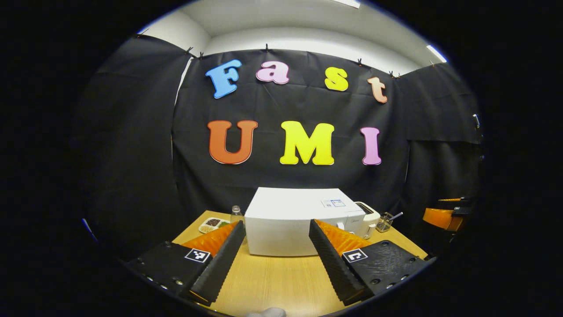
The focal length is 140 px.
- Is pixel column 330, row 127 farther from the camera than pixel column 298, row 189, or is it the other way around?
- That would be pixel column 330, row 127.
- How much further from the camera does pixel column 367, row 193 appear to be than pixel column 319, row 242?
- About 73.9 centimeters further away.
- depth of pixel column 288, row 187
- That's 83.9 centimeters.
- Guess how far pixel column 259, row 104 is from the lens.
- 78.7 centimeters from the camera.
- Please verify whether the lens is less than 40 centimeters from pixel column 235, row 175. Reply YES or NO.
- NO
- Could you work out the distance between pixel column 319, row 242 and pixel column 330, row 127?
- Approximately 85.0 centimeters.
